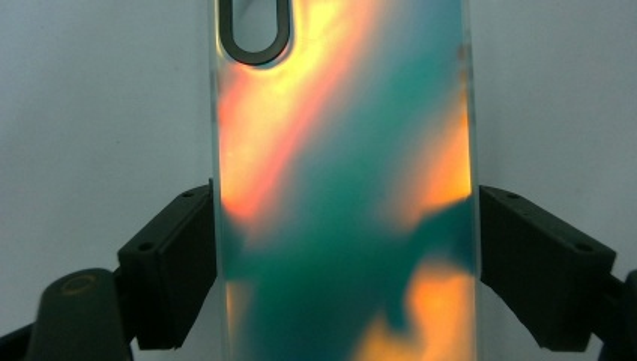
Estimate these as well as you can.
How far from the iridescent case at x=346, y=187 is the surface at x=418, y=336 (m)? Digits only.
0.044

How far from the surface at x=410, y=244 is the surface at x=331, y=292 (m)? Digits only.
0.024

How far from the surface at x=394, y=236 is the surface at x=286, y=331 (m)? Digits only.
0.037

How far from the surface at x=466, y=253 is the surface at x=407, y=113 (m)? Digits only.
0.039

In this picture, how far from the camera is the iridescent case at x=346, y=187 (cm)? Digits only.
8.1

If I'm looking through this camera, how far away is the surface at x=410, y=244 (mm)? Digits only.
82

